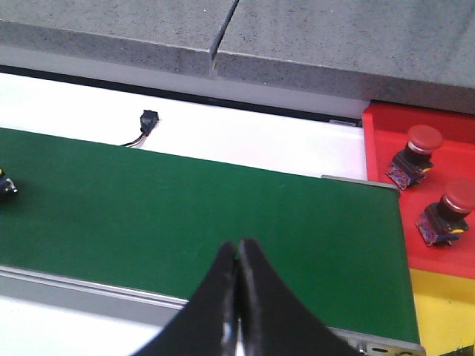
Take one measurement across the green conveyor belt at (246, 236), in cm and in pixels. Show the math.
Physical size ≈ 35.3 cm
Edge pixels: (19, 193), (407, 267)
Size in pixels = √((407 - 19)² + (267 - 193)²) = 395 px
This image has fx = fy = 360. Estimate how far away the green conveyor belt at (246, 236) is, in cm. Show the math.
Distance from the camera = focal length · physical size / size in pixels = 360 · 35.3 / 395 = 32.2 cm
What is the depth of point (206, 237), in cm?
32.0
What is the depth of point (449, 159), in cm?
49.1
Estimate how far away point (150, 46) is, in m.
0.488
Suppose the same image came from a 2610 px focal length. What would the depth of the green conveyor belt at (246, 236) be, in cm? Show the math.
Distance from the camera = focal length · physical size / size in pixels = 2610 · 35.3 / 395 = 233.2 cm
